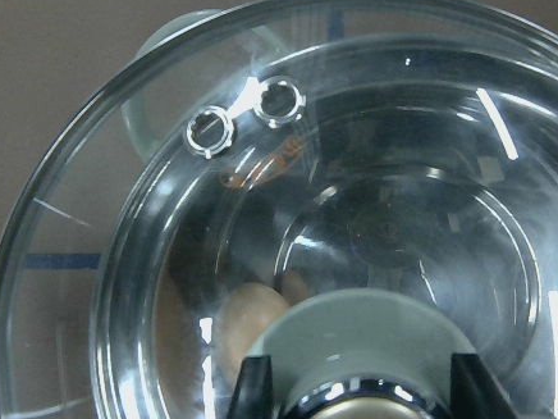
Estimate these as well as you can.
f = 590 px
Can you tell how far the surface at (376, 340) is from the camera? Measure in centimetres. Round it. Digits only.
15
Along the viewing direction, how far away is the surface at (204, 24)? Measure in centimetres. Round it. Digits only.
20
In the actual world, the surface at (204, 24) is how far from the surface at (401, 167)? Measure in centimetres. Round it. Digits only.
9
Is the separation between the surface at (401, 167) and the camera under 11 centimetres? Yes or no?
no
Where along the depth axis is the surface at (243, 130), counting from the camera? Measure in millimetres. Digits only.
219
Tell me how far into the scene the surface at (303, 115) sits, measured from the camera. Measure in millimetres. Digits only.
218
